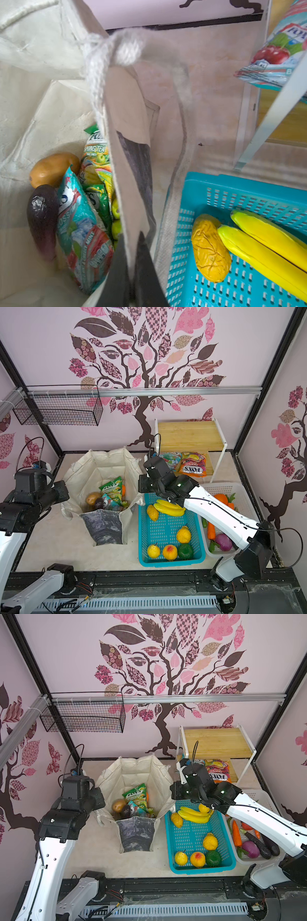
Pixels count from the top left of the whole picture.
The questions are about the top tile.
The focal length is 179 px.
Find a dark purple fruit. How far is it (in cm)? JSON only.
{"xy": [42, 217], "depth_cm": 27.3}
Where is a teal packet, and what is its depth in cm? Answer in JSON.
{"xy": [77, 225], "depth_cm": 25.9}
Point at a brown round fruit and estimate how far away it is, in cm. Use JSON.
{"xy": [53, 169], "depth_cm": 29.8}
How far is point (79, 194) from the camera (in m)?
0.270
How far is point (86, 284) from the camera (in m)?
0.244
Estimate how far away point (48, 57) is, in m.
0.171
